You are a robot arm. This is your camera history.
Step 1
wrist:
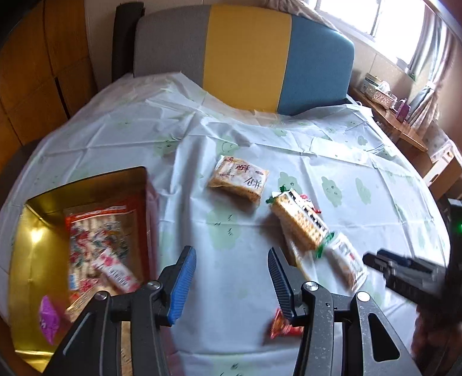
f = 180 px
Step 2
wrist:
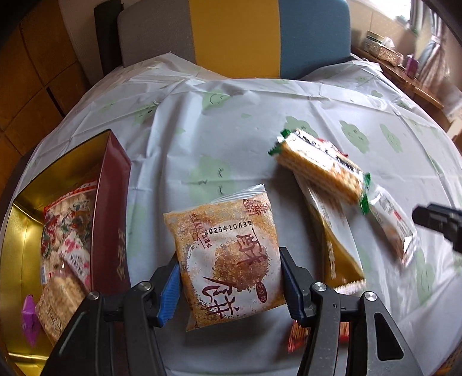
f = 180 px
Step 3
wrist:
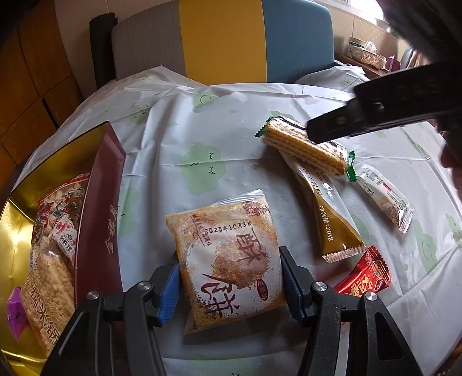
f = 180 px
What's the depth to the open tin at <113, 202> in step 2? Looks like 132 mm.
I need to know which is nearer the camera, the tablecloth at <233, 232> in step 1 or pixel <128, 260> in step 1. Looks like pixel <128, 260> in step 1.
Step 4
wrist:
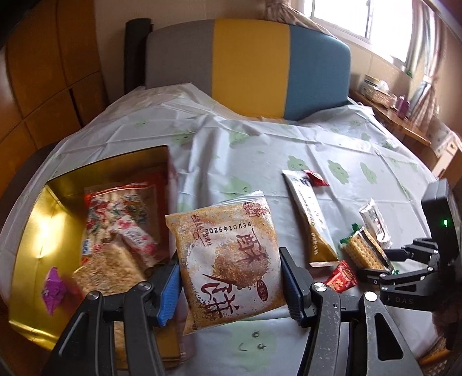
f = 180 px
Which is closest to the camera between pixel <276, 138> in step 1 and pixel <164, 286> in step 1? Closer: pixel <164, 286> in step 1
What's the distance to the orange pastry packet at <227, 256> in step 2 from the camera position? I'd say 95 mm.
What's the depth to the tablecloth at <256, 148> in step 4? Depth: 339 mm.
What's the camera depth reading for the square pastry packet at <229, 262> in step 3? Maybe 95 mm.
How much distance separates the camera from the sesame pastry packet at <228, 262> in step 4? 94 mm or so.
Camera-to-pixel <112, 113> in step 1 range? Depth: 387 mm.
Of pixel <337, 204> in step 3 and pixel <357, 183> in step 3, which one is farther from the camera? It's pixel <357, 183> in step 3.
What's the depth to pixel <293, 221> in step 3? I'd estimate 136 mm.
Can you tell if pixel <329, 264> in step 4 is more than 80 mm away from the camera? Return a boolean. true
